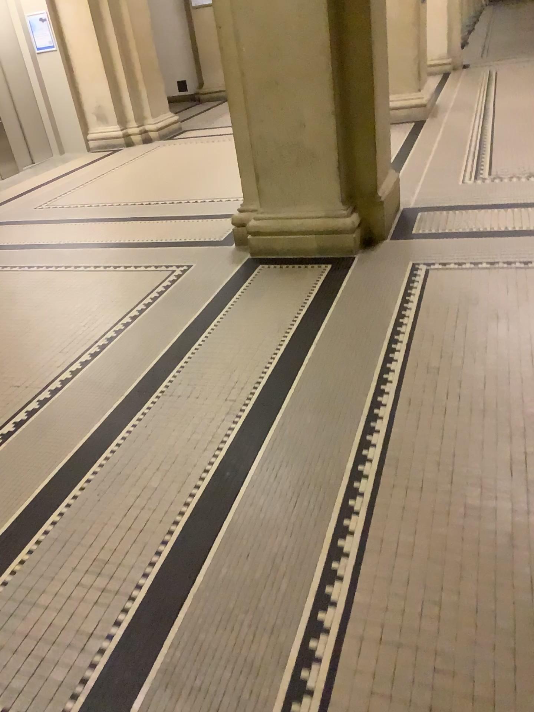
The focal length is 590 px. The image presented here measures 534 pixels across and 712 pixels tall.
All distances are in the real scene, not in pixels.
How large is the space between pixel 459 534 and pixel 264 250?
244 centimetres

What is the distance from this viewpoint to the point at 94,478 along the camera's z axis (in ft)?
6.90

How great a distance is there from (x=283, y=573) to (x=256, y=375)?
1045mm

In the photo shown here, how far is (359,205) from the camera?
3.64m

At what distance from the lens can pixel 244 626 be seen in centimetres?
150

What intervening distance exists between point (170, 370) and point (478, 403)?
1.33 metres

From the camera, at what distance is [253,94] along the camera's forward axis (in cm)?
343

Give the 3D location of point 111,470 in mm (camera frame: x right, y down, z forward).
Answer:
(-558, 440, 2129)

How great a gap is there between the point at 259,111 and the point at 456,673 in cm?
304

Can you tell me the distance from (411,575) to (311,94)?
262 cm

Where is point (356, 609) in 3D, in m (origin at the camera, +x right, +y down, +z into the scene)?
(0.23, 0.66, 1.50)

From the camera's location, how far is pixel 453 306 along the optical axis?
2.82 m

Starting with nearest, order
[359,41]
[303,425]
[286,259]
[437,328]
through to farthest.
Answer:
[303,425], [437,328], [359,41], [286,259]

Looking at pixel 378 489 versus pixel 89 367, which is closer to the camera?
pixel 378 489

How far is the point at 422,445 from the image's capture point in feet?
6.57

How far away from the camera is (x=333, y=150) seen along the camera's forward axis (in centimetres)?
337

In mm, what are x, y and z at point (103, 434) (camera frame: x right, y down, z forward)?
(-643, 338, 2326)

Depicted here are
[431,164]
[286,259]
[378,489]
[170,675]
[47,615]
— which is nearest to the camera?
[170,675]

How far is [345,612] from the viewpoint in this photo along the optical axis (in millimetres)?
1490

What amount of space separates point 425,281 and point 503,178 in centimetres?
186

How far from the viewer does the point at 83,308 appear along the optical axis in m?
3.46

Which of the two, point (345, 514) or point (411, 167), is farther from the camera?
point (411, 167)

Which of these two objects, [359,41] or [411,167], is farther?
[411,167]
